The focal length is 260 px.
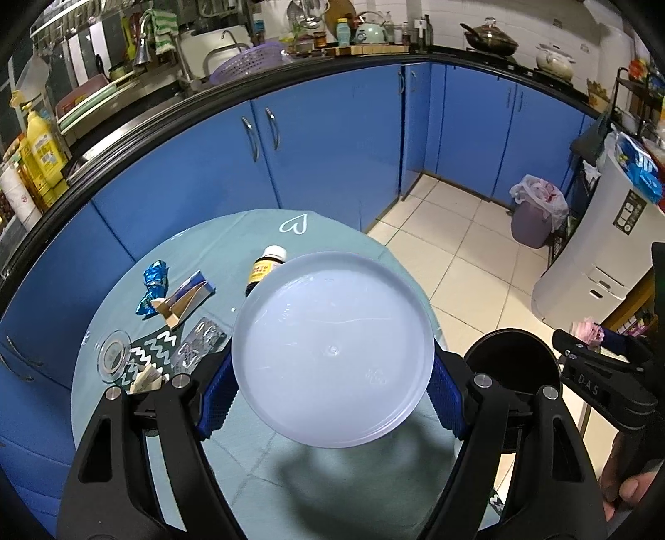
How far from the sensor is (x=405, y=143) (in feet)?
3.438

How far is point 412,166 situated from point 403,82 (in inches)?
20.35

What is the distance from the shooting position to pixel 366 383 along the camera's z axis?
0.251 feet

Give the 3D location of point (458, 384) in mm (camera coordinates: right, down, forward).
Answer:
(40, 37, 69)

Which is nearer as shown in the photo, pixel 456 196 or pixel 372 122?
pixel 372 122

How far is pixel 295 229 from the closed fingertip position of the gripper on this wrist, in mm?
259

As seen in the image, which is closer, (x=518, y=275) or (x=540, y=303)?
(x=540, y=303)

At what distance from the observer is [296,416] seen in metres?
0.072

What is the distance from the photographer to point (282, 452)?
0.592 feet

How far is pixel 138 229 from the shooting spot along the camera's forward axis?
371 millimetres

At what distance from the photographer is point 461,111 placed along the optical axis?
1018 millimetres

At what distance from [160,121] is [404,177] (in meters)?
1.114

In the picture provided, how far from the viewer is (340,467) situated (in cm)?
16.8

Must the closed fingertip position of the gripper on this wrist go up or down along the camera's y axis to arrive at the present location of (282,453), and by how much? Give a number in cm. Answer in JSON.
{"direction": "down", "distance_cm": 13.0}

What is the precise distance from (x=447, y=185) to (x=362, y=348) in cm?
157.2

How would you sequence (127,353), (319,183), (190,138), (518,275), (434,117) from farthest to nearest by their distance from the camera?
(434,117), (518,275), (319,183), (190,138), (127,353)

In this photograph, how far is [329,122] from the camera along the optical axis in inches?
25.53

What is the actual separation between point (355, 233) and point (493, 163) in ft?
4.034

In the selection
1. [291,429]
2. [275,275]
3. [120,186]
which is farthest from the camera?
[120,186]

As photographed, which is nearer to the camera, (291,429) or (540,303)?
(291,429)

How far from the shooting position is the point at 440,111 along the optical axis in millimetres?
1101

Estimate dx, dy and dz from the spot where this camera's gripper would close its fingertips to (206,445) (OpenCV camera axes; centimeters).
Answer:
(-12.2, 14.0, 5.3)

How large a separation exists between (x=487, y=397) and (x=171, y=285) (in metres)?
0.388

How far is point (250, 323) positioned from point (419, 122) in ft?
4.436

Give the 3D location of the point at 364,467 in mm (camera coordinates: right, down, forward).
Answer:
(28, 169, 166)

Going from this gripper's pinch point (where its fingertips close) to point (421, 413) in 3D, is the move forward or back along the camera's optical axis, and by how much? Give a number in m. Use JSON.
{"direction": "forward", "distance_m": 0.061}

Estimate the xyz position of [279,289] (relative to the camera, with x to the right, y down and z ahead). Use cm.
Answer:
(-1.9, 0.8, 9.2)
